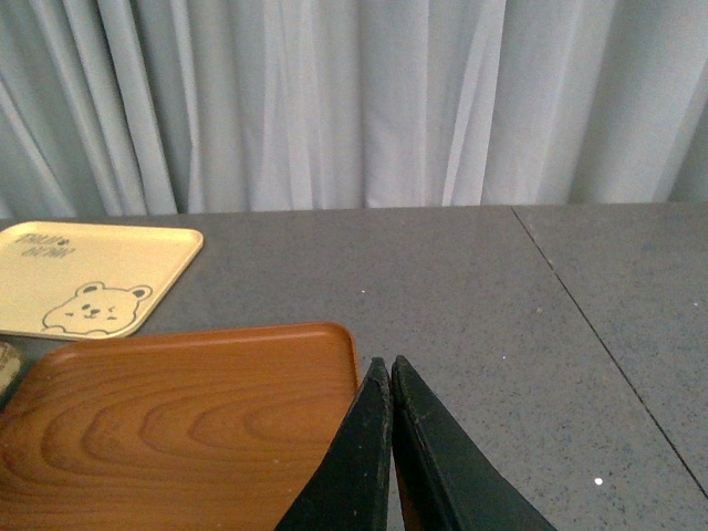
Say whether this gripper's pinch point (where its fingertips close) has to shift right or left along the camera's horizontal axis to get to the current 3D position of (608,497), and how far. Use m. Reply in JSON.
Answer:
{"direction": "right", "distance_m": 0.173}

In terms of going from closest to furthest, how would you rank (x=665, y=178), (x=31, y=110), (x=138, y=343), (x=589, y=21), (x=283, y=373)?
(x=283, y=373) → (x=138, y=343) → (x=589, y=21) → (x=31, y=110) → (x=665, y=178)

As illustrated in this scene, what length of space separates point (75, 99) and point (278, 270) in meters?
0.360

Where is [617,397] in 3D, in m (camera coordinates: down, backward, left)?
(0.111, -0.381, -0.230)

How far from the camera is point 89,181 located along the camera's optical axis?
673 mm

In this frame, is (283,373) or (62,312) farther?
(62,312)

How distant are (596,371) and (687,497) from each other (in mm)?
120

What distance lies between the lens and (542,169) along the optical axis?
2.165ft

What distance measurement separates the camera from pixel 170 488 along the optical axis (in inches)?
12.54

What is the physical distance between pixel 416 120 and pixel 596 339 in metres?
0.351

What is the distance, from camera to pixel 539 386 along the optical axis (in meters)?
0.394

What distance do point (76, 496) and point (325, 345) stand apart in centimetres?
23.0

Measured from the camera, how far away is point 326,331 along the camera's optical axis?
0.454 m

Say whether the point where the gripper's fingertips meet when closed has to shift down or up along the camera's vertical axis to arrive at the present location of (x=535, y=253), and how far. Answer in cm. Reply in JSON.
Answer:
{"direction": "up", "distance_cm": 4.5}

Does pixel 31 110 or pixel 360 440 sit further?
pixel 31 110

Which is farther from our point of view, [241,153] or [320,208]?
[320,208]

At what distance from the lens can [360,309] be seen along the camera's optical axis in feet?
1.607

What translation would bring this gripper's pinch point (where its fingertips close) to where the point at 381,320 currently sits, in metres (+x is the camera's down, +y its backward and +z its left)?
(0.031, -0.374, -0.021)

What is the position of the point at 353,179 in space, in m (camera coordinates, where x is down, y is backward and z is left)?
(-0.141, -0.683, 0.002)

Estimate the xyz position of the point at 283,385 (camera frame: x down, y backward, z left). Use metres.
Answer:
(0.104, -0.397, 0.064)

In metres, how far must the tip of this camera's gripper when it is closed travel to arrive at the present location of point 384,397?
0.018

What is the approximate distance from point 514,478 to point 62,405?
1.249 feet

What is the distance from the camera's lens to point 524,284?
52.3 centimetres

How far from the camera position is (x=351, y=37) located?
0.568m

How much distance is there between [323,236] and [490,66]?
31.1cm

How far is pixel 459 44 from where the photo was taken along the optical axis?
0.541 metres

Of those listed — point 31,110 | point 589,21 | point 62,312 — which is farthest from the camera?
point 31,110
